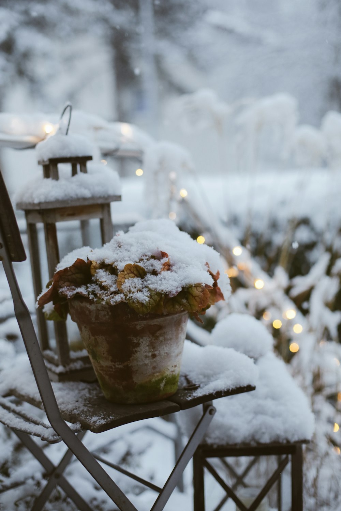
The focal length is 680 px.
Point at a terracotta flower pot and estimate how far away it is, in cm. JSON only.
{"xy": [131, 349], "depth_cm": 107.2}
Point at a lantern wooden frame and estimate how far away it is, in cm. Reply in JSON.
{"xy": [50, 220], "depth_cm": 121.9}
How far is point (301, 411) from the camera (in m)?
1.272
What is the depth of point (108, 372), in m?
1.095
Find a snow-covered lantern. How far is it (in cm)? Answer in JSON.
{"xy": [65, 207], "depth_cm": 123.1}
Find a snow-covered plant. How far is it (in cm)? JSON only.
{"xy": [142, 273], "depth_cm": 105.6}
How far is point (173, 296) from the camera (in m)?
1.055
